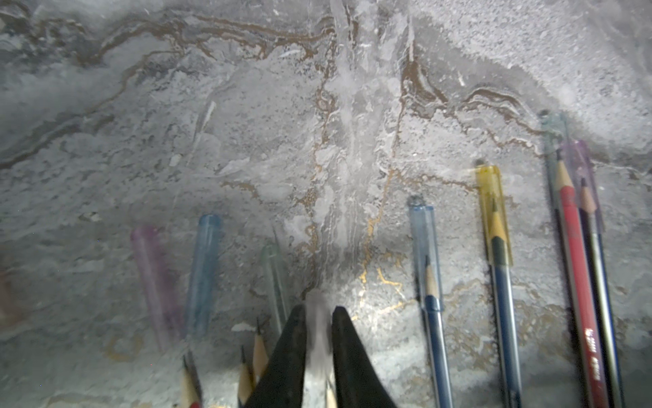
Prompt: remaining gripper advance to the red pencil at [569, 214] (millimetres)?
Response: roughly 40 mm

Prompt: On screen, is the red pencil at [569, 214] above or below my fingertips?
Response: above

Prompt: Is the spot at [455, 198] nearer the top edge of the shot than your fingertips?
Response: yes

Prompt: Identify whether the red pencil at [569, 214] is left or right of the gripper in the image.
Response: right

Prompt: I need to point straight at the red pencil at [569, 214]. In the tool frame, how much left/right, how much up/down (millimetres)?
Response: 132 mm right / 24 mm up

